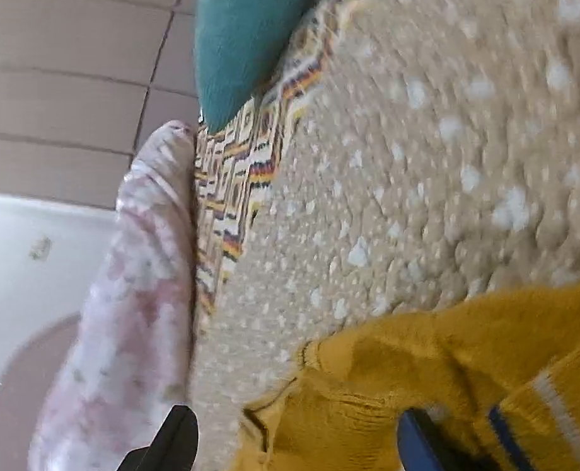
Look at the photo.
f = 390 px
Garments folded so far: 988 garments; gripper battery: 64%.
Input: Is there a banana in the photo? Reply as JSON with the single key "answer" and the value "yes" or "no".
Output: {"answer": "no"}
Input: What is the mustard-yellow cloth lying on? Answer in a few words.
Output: On a bumpy beige fabric surface.
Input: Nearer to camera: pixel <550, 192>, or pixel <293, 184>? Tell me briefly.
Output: Should be pixel <550, 192>.
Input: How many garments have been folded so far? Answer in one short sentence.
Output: So far, 988 garments have been folded.
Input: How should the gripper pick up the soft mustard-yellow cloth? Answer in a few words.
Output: Pinch a fold and lift gently.
